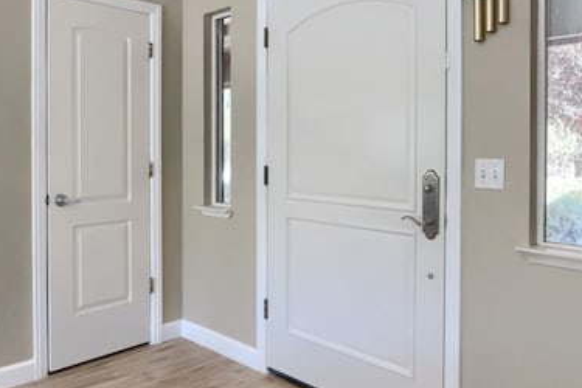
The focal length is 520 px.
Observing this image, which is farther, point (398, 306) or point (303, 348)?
point (303, 348)

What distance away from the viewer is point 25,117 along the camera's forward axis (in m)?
2.78

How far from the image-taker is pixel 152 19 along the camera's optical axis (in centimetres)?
318

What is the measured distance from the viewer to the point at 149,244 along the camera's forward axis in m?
3.33

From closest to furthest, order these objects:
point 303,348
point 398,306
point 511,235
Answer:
point 511,235
point 398,306
point 303,348

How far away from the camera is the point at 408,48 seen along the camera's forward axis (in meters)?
2.14

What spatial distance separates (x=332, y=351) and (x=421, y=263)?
2.35 feet

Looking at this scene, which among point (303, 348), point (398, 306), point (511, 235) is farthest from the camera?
point (303, 348)

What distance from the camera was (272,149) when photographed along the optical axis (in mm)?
2807

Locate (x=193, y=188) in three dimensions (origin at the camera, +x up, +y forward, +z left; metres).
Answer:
(0.04, 3.38, 0.62)

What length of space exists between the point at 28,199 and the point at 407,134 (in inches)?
79.6

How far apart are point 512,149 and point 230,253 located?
1.81 meters

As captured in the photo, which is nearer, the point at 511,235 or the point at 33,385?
the point at 511,235

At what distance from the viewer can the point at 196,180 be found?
3.35m

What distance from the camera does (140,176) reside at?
3.24 m

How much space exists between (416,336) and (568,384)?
0.60 metres

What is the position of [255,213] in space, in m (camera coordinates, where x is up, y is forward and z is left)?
(-0.10, 2.95, 0.20)

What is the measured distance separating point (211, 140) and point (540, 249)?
2.10 m

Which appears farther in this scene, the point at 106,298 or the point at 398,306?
the point at 106,298

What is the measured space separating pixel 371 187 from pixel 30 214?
1831 mm

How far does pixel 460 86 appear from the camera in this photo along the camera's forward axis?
1.97 meters

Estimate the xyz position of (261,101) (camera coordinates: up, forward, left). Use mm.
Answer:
(512, 2828, 160)

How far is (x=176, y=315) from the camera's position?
3.51 m
